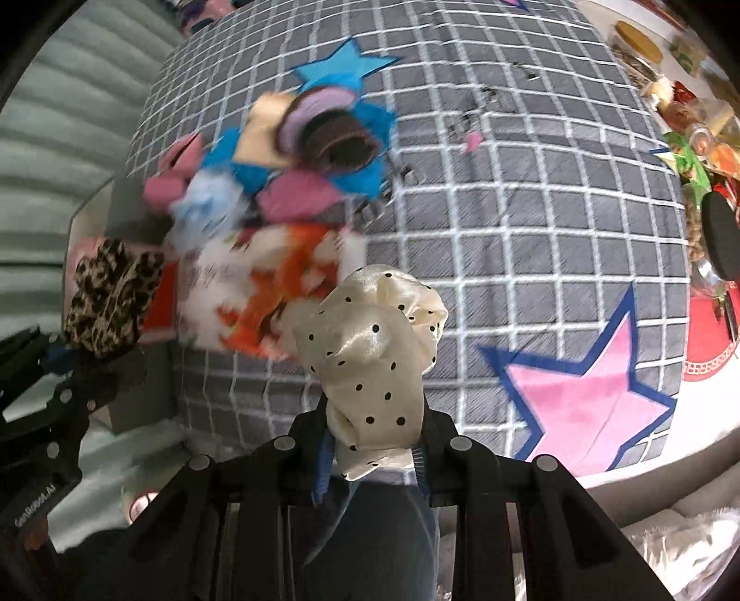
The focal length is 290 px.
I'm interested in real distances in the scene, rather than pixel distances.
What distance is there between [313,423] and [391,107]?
0.26 metres

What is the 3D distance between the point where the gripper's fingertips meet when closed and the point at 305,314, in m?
0.07

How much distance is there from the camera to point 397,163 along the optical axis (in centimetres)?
21.3

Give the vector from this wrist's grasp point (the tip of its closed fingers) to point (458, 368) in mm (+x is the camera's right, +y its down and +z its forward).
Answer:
(64, 4, 78)

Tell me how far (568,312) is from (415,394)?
6.85 inches

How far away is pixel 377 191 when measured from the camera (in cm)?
21.4

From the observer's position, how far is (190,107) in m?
0.27

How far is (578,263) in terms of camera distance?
184 millimetres

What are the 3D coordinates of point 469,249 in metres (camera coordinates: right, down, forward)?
(0.074, -0.050, 0.205)

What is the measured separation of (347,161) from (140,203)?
0.798ft

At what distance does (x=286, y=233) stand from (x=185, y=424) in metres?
0.27

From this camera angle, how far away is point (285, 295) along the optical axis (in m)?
0.17

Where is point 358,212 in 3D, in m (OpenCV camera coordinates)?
(-0.012, -0.084, 0.223)

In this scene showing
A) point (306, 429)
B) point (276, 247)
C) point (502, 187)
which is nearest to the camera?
point (306, 429)

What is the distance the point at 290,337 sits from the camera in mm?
172

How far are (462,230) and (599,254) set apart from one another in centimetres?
12.3

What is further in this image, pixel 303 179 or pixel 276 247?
pixel 303 179

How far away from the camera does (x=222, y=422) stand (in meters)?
0.25

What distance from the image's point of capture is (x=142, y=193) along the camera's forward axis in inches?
8.62

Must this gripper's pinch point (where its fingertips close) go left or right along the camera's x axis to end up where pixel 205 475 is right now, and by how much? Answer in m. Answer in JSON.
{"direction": "left", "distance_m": 0.046}

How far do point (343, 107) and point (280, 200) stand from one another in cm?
9.1

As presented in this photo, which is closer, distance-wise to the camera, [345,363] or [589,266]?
[345,363]

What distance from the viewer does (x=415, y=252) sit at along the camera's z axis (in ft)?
0.70

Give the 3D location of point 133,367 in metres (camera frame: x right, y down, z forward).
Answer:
(-0.114, 0.025, 0.099)

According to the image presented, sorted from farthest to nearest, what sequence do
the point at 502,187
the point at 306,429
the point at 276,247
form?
the point at 502,187
the point at 276,247
the point at 306,429

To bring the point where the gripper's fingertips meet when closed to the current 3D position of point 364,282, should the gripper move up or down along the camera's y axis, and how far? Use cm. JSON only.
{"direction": "up", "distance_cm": 5.0}

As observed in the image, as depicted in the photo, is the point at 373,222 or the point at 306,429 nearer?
the point at 306,429
